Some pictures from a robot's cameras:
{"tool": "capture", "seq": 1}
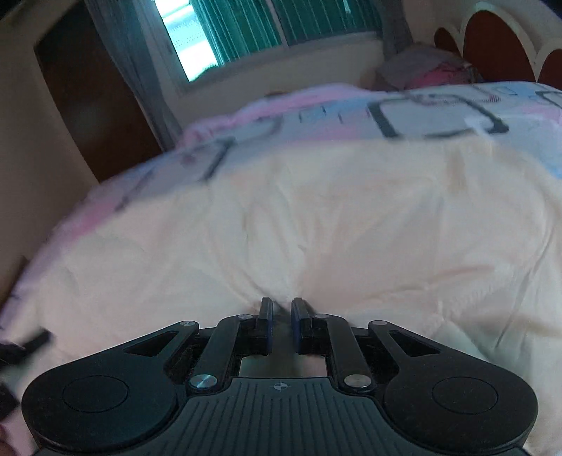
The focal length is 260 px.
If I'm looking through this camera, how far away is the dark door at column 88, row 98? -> 1.54 m
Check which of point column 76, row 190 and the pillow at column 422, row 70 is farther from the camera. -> Point column 76, row 190
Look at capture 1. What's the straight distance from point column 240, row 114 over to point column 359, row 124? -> 0.56 m
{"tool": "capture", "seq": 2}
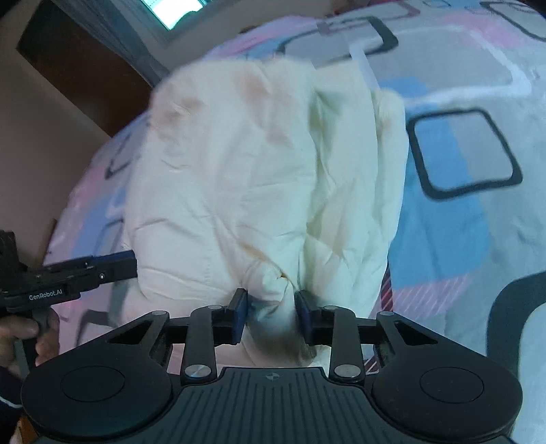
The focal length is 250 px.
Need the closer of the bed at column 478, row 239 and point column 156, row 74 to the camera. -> The bed at column 478, row 239
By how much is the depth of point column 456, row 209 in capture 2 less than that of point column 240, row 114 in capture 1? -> 0.72 m
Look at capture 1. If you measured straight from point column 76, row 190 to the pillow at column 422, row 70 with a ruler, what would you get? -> 2.94 m
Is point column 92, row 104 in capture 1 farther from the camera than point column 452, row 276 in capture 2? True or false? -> True
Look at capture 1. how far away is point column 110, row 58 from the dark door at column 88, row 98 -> 0.44 m
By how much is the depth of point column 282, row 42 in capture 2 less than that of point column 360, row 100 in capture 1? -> 0.09 m
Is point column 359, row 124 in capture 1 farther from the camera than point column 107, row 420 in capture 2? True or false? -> True
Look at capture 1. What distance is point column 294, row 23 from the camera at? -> 1.42 m
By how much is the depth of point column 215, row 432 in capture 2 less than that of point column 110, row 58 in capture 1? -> 1.30 m
